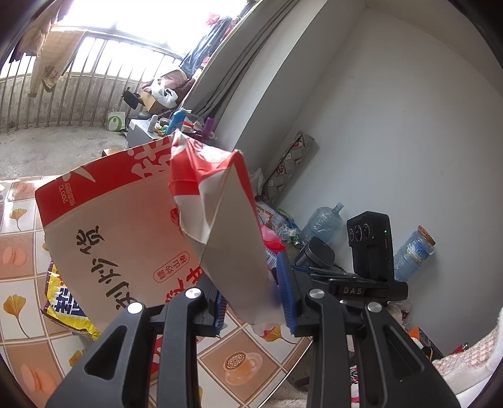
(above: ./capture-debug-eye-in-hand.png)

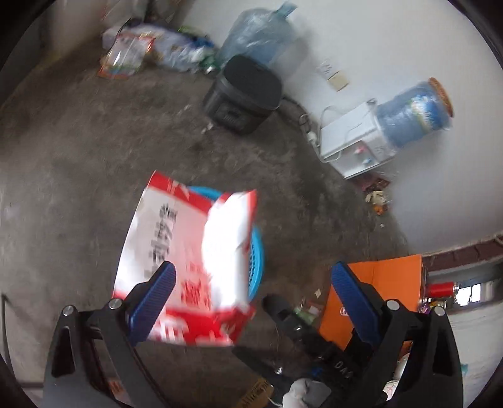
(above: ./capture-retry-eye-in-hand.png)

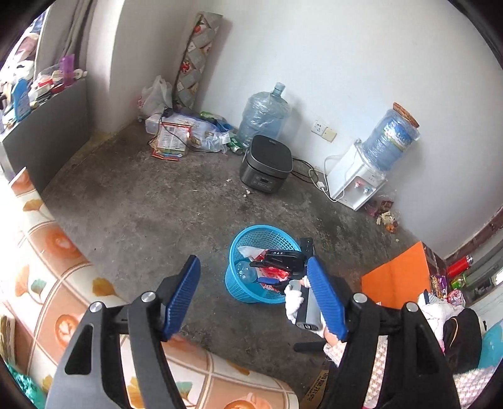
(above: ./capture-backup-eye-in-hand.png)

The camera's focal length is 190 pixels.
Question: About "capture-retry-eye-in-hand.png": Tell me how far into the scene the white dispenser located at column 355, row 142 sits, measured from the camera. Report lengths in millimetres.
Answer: It's roughly 831mm from the lens.

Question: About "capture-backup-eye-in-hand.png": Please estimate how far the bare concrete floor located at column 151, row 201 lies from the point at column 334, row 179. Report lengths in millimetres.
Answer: I'd say 1198mm.

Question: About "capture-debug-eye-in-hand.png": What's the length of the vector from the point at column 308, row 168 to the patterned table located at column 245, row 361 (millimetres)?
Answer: Estimated: 1711mm.

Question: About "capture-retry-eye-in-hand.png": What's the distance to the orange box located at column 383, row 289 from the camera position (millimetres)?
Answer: Somewhere near 560mm.

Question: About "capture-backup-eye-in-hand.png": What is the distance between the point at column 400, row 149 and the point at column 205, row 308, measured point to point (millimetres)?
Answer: Just about 1333mm.

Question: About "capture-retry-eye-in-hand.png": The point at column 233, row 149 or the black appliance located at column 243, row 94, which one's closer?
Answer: The nearer one is the black appliance located at column 243, row 94.

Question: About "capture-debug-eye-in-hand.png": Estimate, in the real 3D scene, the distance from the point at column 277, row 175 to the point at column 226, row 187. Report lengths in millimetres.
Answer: About 1724mm, straight-line.

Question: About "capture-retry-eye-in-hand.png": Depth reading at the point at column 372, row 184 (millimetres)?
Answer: Estimated at 1210mm.

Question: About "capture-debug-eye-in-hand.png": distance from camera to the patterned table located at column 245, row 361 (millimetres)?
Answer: I'd estimate 233mm.

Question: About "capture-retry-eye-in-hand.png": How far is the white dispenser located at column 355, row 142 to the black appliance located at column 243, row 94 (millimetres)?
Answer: Close to 630mm.

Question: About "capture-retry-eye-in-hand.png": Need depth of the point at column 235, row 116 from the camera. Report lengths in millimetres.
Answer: About 603mm.

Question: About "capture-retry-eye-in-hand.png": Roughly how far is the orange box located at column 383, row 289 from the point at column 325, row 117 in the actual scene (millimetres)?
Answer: I get 996mm.

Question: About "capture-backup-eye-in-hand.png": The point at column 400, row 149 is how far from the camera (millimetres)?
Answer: 889mm.

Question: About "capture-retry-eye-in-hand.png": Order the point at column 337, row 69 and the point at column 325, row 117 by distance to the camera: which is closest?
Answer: That would be the point at column 337, row 69.

